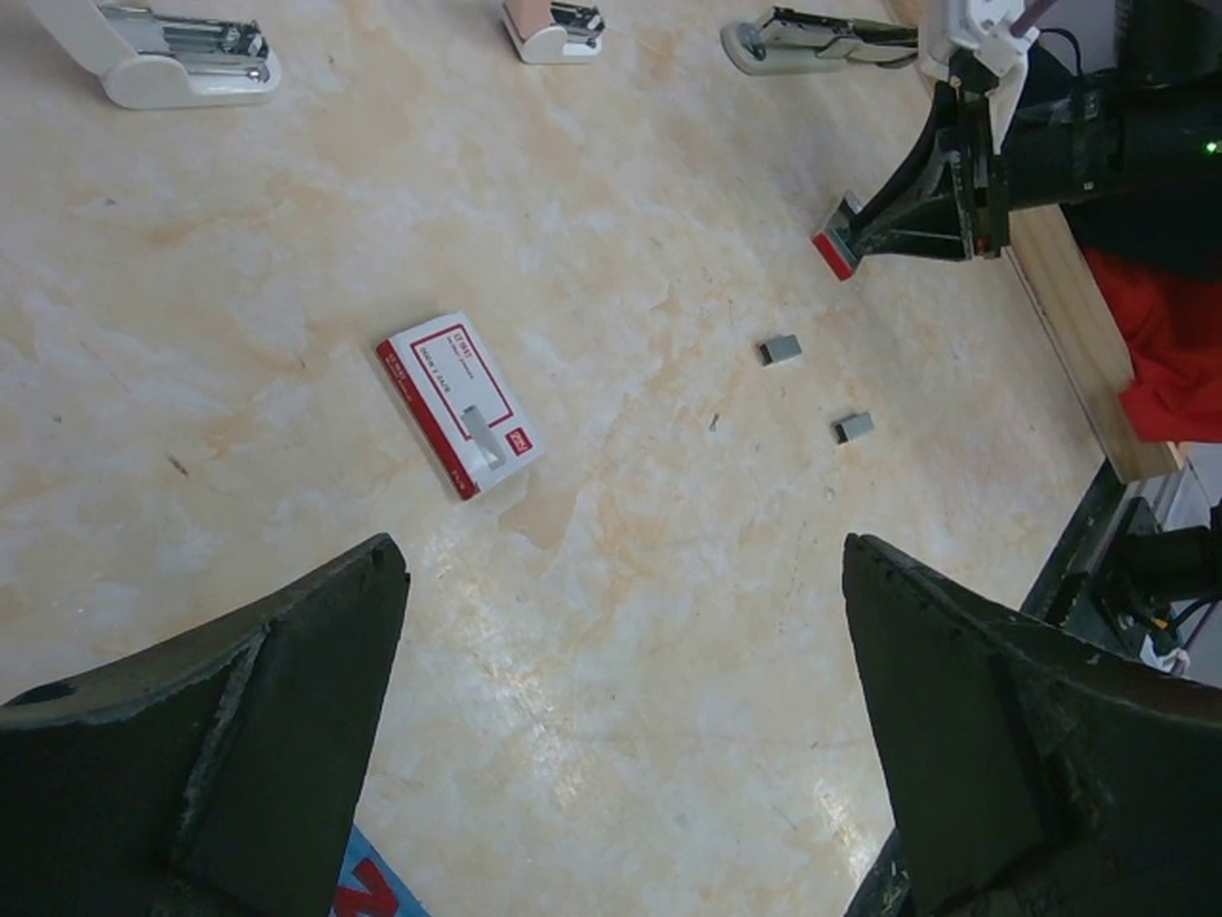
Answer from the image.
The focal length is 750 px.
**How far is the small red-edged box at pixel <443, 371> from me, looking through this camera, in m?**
Estimated at 0.291 metres.

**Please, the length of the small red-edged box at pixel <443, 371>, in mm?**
Somewhere around 68 millimetres.

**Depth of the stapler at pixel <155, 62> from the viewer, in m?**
0.245 metres or so.

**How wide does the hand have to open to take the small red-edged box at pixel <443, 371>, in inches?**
Around 1.5 inches, I'd say.

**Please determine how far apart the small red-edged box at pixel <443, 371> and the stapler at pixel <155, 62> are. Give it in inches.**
Somewhere around 5.4 inches.

